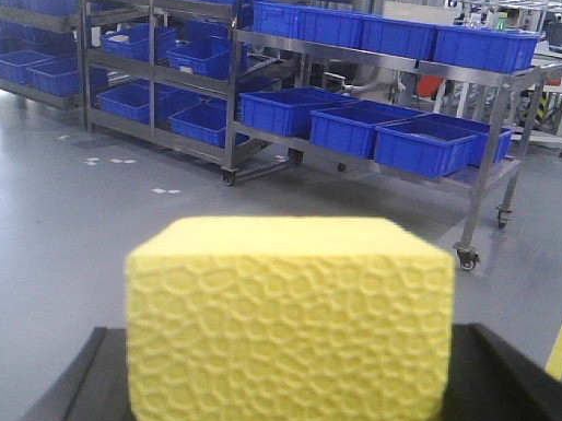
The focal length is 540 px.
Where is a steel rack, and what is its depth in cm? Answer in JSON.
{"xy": [492, 135], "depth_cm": 214.8}
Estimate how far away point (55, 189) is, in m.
2.769
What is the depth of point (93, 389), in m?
0.087
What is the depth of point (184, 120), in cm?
317.3
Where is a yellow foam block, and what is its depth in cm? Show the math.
Location: (289, 332)
Opposite edges: (127, 355), (449, 355)
Span in the image = 449 - 127 = 322 px
True span: about 5.1 cm
Depth = focal length * true span / span in the image = 540 * 5.1 / 322 = 8.6 cm
